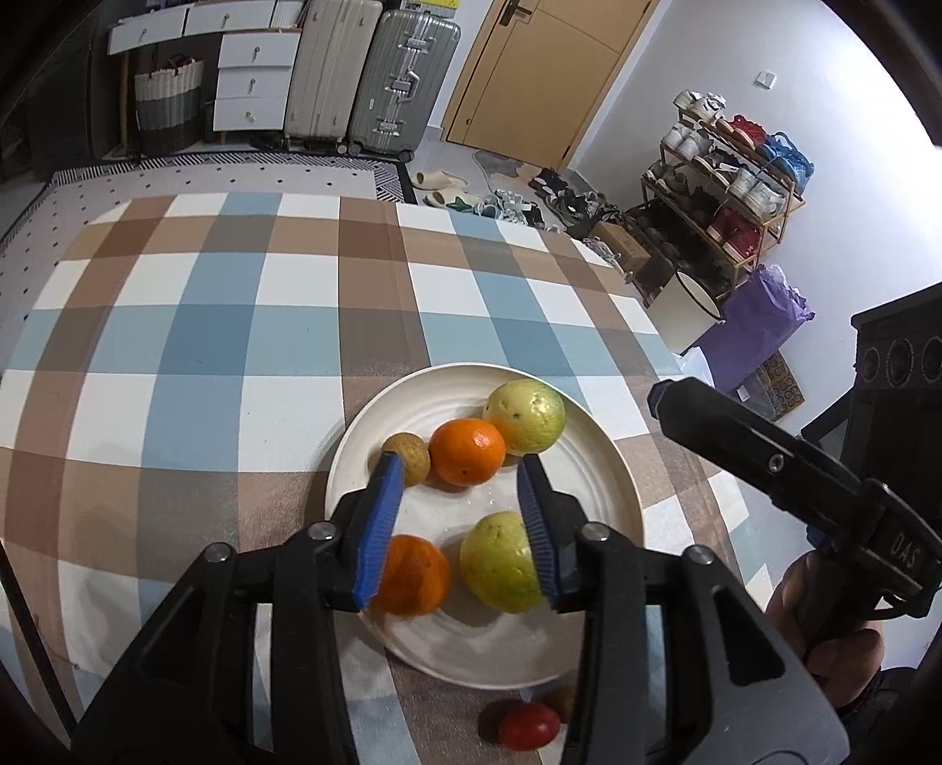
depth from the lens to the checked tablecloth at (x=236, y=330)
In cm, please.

approximately 21.7 cm

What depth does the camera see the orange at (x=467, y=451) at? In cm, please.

approximately 18.3 cm

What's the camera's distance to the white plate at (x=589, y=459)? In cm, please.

approximately 24.4 cm

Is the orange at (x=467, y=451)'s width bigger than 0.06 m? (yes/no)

no

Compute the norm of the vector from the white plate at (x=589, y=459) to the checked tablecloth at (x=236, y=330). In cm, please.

approximately 26.7 cm

